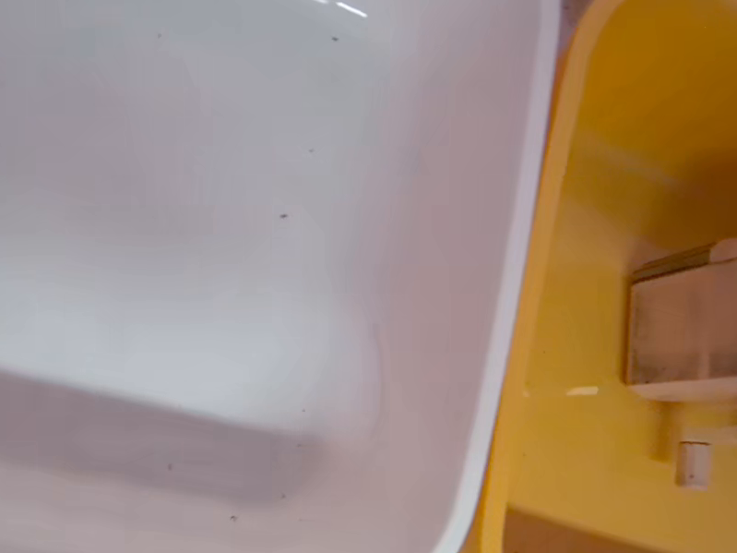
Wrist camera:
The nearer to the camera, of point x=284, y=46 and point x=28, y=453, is point x=28, y=453.
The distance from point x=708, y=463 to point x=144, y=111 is 29.8 cm.
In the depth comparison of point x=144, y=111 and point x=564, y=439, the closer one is point x=144, y=111.
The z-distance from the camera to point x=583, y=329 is 33.3 cm.
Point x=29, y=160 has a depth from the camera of 21.8 cm.
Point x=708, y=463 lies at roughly 33.6 cm from the camera.
